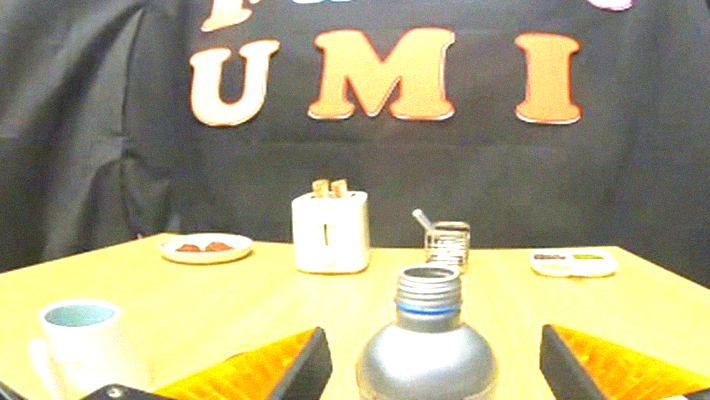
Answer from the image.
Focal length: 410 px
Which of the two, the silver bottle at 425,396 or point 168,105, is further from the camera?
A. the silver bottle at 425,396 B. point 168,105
B.
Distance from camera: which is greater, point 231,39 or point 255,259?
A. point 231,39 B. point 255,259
A.
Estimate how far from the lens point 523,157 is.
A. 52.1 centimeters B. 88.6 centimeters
B.
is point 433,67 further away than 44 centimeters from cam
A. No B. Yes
B.
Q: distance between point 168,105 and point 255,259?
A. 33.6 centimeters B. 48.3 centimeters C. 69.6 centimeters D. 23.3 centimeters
C.
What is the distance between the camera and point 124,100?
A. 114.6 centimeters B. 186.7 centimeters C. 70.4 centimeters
A.
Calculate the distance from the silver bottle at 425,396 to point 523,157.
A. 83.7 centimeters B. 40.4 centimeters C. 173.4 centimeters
A.
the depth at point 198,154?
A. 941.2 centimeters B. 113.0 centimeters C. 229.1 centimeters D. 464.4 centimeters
B.
